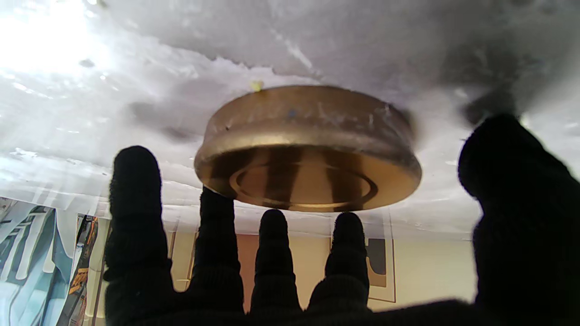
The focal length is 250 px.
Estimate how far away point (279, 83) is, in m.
0.074
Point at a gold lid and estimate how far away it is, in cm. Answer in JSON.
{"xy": [308, 150], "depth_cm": 6.8}
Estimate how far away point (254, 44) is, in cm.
6.2
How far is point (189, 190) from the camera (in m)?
0.201
